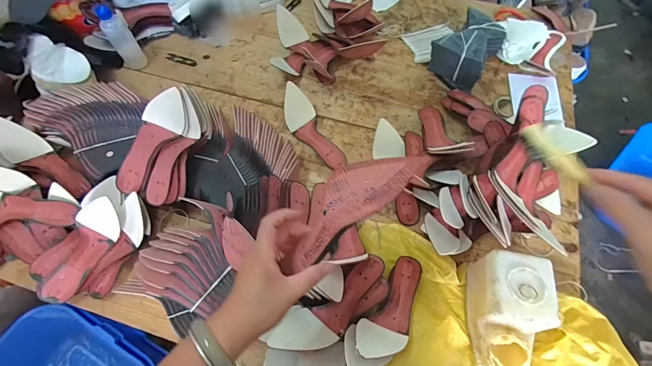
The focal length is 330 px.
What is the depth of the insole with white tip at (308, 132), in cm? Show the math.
Edge pixels: (286, 82), (340, 167)
Real size ≈ 25.2 cm
Apparent size = √((340 - 286)² + (167 - 82)²) = 101 px
Distance = focal length × real size / apparent size = 330 × 25.2 / 101 = 82.3 cm
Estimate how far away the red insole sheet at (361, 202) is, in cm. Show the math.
Edge pixels: (285, 271), (429, 154)
Real size ≈ 20.9 cm
Apparent size = √((429 - 285)² + (271 - 154)²) = 186 px
Distance = focal length × real size / apparent size = 330 × 20.9 / 186 = 37.1 cm
